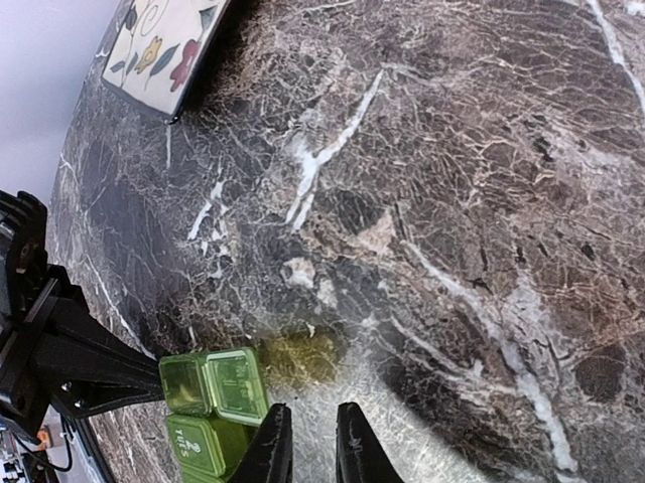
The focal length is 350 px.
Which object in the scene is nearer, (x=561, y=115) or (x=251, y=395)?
(x=561, y=115)

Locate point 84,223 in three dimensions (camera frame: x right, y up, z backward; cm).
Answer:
(-24.1, 1.9, -30.9)

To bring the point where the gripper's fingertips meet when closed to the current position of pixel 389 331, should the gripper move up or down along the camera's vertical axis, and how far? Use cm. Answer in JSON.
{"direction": "up", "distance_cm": 2.2}

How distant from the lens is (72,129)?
1.300 ft

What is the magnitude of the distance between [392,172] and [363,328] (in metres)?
0.054

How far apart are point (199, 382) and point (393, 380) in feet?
0.274

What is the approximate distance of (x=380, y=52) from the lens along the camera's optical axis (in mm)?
118

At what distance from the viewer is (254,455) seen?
66mm

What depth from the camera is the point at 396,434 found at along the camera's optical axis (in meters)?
0.105

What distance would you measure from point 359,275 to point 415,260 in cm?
2.1

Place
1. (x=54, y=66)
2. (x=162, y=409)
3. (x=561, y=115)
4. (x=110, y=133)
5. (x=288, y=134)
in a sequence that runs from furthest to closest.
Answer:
1. (x=54, y=66)
2. (x=110, y=133)
3. (x=162, y=409)
4. (x=288, y=134)
5. (x=561, y=115)

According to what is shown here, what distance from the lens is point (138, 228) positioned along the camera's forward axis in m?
0.221

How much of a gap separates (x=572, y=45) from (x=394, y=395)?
0.428 feet

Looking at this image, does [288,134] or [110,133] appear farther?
[110,133]

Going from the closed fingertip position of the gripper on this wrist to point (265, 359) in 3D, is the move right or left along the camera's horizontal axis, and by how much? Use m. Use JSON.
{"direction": "left", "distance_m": 0.021}

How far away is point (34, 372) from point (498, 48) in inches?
9.62

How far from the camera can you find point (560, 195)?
0.080m

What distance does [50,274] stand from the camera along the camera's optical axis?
17.4 centimetres

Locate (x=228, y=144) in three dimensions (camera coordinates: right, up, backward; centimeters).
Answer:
(-4.3, 4.9, -16.6)

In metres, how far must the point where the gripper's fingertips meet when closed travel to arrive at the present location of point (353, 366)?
0.029

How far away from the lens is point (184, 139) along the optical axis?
192 mm

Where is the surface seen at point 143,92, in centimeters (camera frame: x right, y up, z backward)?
(-11.6, 10.3, -20.3)

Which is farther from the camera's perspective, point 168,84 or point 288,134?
point 168,84

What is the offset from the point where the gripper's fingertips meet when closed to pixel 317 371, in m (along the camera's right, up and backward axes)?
(0.001, 0.002, -0.032)

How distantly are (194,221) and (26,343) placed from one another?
11.5 cm

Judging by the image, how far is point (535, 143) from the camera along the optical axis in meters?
0.085

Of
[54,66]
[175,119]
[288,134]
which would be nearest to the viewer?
[288,134]
